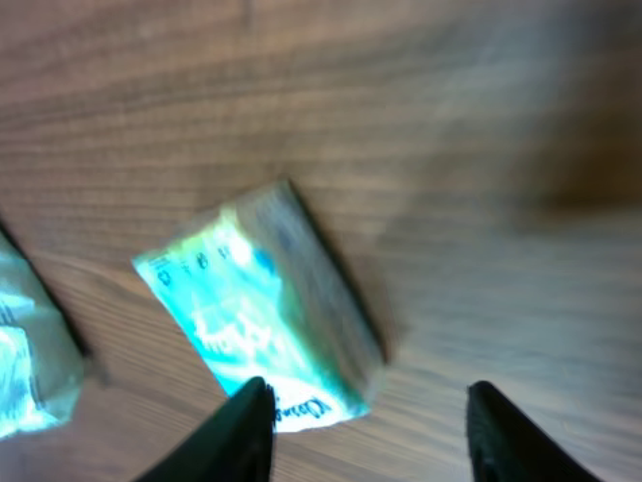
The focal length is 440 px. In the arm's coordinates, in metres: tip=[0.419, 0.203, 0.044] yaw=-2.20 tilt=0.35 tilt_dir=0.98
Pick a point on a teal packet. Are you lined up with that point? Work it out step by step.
Teal packet: pixel (246, 282)
Going straight down, the gripper lands at: (433, 297)
Gap right in the image ≈ -0.047 m
Gap up in the image ≈ 0.010 m
Image right, in the arm's axes = (cos(yaw), sin(yaw)) = (cos(-2.20), sin(-2.20)) = (-0.589, -0.808)
Image up, in the arm's axes = (-sin(yaw), cos(yaw)) = (0.808, -0.589)
Move = gap right × image right + gap up × image up = -0.047 × (-0.589, -0.808) + 0.010 × (0.808, -0.589) = (0.036, 0.032) m
Target = tip + move = (0.419, 0.203) + (0.036, 0.032) = (0.455, 0.235) m
Distance to move = √(0.036² + 0.032²) = 0.048 m
Lined up (within 0.02 m)? 0.048 ≥ 0.02, so no
